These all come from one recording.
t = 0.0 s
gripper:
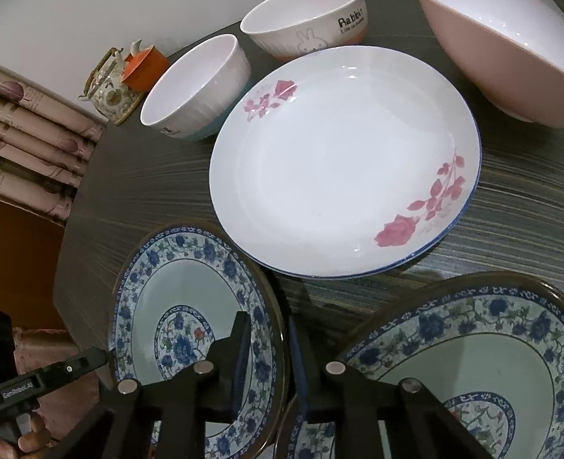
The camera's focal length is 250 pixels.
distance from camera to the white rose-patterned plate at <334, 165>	15 centimetres.
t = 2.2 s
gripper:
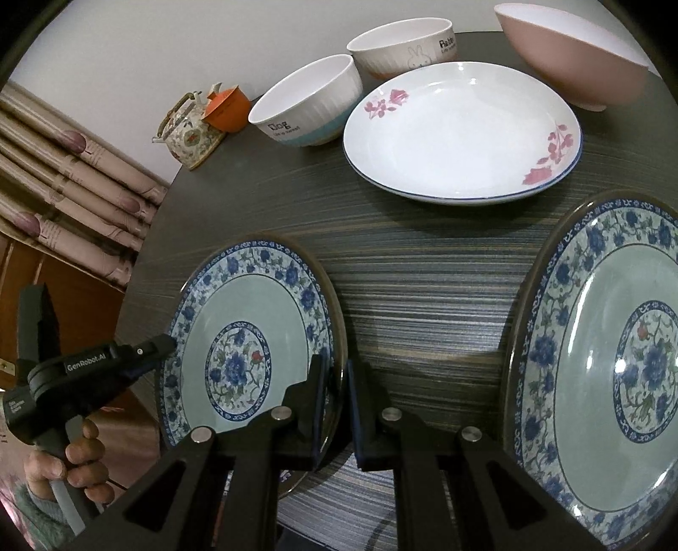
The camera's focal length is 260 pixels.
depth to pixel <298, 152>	23 centimetres.
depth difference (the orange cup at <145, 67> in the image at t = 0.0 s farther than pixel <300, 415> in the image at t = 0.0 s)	19 centimetres.
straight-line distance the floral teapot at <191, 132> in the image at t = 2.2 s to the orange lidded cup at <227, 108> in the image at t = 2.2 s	9 centimetres.
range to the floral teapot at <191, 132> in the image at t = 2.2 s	35 centimetres.
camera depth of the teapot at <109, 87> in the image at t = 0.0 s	32 centimetres.
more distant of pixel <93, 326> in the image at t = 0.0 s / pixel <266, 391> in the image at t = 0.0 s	Pixel <93, 326> in the image at t = 0.0 s.
